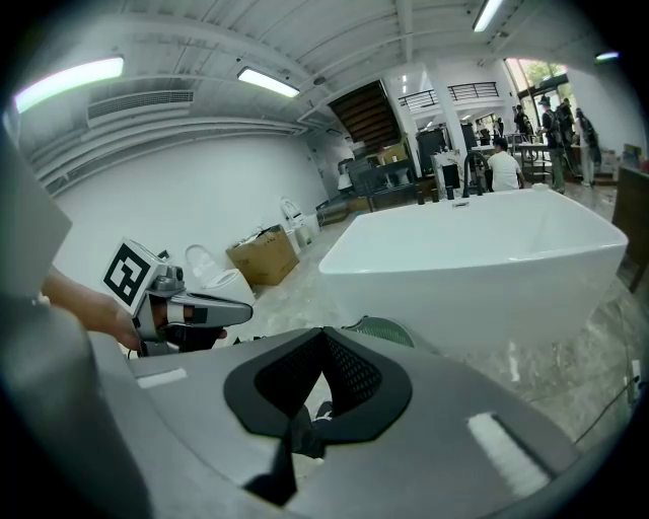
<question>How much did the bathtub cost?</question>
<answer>I can't tell the bathtub's price from this photo.</answer>
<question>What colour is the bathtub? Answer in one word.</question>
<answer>White</answer>
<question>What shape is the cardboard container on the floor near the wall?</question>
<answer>It is box-shaped, with flat rectangular sides.</answer>
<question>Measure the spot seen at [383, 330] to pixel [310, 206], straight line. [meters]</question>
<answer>3.76</answer>
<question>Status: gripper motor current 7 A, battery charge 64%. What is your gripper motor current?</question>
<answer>My gripper motor current is 7 A.</answer>
